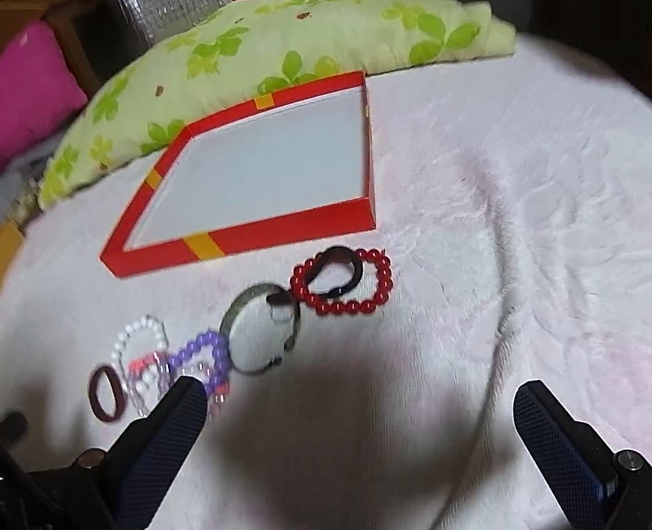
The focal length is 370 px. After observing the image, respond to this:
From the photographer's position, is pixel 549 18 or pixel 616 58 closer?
pixel 616 58

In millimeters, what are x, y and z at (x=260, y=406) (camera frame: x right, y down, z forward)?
(-41, 85, 212)

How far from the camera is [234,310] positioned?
0.27 meters

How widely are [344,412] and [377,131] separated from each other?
0.29 meters

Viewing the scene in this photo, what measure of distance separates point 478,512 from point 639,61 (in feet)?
2.90

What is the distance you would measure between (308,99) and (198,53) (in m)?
0.23

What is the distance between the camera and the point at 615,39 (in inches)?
21.30

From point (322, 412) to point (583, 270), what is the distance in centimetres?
19.0

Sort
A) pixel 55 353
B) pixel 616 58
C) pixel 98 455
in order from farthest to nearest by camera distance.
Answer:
pixel 616 58 > pixel 55 353 > pixel 98 455

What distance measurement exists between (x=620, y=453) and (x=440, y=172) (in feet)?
0.91

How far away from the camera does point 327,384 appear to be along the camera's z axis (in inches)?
8.19

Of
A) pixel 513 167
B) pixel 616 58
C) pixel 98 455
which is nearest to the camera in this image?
pixel 98 455

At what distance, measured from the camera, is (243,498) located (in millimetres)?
178

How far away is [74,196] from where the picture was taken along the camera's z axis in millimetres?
588

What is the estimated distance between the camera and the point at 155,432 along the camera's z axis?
76 mm

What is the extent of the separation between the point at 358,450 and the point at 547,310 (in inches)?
5.39

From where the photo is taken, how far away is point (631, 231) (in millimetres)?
207

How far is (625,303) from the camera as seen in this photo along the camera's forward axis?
179mm

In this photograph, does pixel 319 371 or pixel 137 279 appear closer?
pixel 319 371

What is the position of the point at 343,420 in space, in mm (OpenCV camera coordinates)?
(9, 86, 192)

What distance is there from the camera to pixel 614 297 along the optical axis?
0.602ft

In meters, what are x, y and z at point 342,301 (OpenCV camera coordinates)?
(0.011, 0.023, 0.240)

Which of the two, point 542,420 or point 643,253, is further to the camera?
point 643,253
